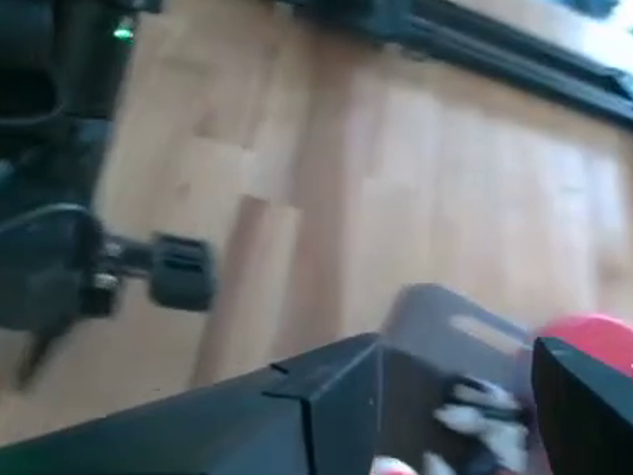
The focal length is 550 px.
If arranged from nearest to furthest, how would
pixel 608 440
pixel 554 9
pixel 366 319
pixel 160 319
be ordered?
pixel 608 440 → pixel 160 319 → pixel 366 319 → pixel 554 9

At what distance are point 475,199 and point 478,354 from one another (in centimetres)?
15.9

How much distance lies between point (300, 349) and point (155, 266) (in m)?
0.12

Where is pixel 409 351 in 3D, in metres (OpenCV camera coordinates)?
(0.066, 0.080, 0.375)

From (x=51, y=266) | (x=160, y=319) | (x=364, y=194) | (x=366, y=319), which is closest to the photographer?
(x=51, y=266)

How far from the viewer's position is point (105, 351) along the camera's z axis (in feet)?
1.11

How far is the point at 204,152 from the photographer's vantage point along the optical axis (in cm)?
42.5

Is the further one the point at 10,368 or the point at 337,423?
the point at 10,368

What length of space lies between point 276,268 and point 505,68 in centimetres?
33.2

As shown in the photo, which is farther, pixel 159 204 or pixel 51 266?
pixel 159 204

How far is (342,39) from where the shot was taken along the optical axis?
52.6 centimetres

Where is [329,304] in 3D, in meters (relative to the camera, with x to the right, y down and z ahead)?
(0.010, 0.047, 0.386)

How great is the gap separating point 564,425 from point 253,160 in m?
0.37

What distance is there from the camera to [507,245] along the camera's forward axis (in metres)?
0.45

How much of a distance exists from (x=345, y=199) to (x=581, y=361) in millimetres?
353

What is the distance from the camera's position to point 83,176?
261 millimetres

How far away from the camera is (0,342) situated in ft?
1.08

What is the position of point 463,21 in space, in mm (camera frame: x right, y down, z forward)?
(154, -225, 562)

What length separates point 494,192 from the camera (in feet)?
1.56

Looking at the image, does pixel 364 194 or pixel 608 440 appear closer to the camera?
pixel 608 440

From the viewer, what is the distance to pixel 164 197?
399 millimetres

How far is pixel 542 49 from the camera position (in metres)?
0.57

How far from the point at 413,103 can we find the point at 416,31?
8.4cm
